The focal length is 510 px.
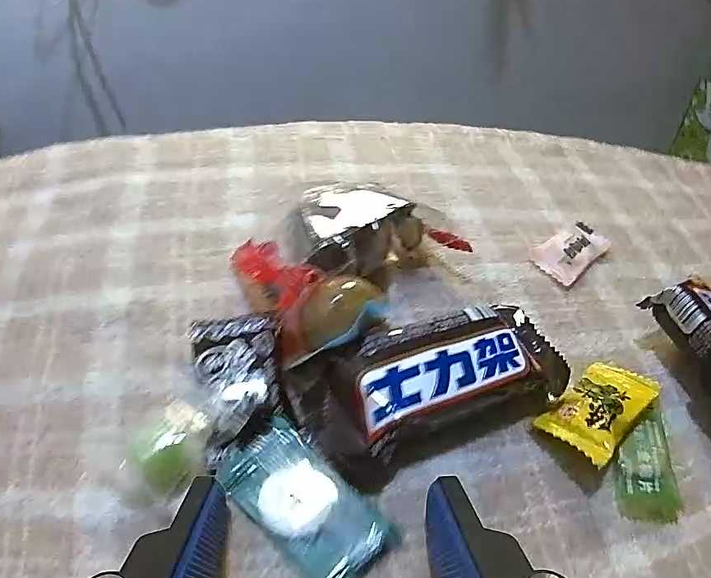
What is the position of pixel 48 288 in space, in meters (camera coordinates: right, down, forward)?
(-0.115, -0.004, 0.165)

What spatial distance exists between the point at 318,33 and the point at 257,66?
9.0 cm

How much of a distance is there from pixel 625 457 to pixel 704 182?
0.29 metres

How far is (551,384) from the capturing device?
0.14 m

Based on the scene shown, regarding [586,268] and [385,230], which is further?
[586,268]

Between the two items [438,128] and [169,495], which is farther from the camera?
[438,128]

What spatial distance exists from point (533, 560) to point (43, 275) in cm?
19.4

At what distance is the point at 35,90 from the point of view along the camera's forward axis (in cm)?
54.2

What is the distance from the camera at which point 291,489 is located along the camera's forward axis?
4.67 inches

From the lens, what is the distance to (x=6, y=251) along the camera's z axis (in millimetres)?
178

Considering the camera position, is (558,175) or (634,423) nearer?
(634,423)

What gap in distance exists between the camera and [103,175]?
21.9 centimetres

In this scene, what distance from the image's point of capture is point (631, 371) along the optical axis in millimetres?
166

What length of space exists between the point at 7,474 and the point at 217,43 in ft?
1.97

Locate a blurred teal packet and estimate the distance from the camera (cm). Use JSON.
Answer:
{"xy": [308, 512], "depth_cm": 11.5}

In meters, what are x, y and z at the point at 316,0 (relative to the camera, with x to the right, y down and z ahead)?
(-0.044, -0.371, 0.569)

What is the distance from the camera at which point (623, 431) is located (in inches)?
5.34

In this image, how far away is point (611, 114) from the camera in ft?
2.52
